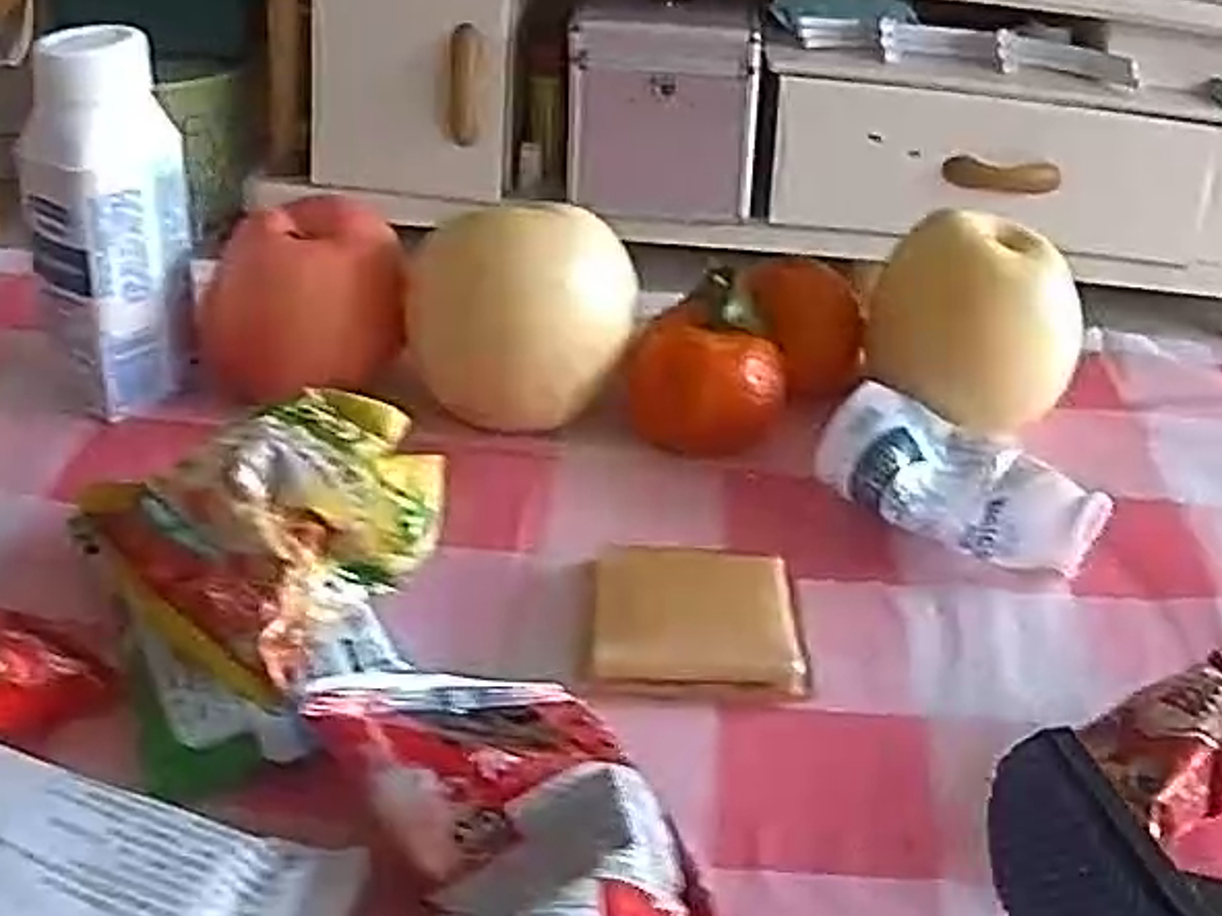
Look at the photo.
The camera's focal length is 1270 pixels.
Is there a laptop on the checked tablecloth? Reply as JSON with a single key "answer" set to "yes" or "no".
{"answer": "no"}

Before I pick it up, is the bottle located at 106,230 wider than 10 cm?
No.

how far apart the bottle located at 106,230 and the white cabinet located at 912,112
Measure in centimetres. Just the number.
117.5

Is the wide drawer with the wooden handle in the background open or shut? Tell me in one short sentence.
The wide drawer is shut.

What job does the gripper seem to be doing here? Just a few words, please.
Sorting or picking up tabletop items

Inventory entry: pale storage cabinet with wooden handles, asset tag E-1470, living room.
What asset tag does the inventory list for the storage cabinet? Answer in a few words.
E-1470

